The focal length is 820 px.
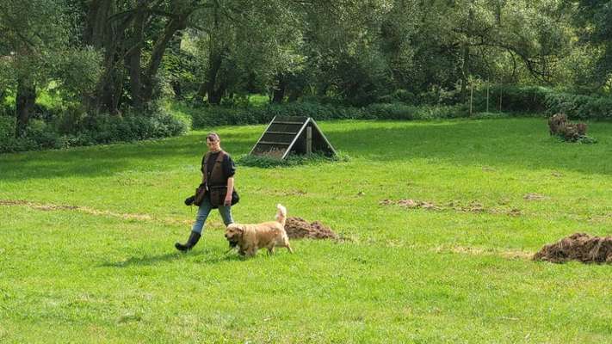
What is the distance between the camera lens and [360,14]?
39.5 meters

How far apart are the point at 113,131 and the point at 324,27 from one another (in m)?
11.4

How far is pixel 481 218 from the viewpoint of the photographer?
18.9m

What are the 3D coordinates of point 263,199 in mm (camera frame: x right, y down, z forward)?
(-1133, 751, 22094)

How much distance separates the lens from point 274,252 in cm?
1423

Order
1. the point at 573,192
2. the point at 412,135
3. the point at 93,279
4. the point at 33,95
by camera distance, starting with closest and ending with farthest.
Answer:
1. the point at 93,279
2. the point at 573,192
3. the point at 33,95
4. the point at 412,135

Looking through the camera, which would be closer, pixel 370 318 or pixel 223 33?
pixel 370 318

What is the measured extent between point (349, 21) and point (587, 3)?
18429 mm

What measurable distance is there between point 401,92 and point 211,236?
152 ft

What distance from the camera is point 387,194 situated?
22859 mm

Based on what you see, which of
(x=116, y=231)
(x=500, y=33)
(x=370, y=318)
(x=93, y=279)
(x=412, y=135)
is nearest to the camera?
(x=370, y=318)

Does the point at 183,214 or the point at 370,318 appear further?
the point at 183,214

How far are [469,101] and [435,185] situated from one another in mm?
35318

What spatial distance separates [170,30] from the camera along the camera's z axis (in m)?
41.1

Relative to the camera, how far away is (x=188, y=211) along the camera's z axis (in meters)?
20.1

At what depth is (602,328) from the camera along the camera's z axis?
9.73 metres

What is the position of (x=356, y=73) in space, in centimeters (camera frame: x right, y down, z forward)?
(365, -709, 5916)

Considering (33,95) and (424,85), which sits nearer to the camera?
(33,95)

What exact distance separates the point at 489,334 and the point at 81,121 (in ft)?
108

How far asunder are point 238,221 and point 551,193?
9063mm

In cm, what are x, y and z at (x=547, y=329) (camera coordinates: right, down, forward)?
(284, 186, 970)

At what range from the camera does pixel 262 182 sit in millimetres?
25609

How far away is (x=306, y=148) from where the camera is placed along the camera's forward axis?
30.9 m
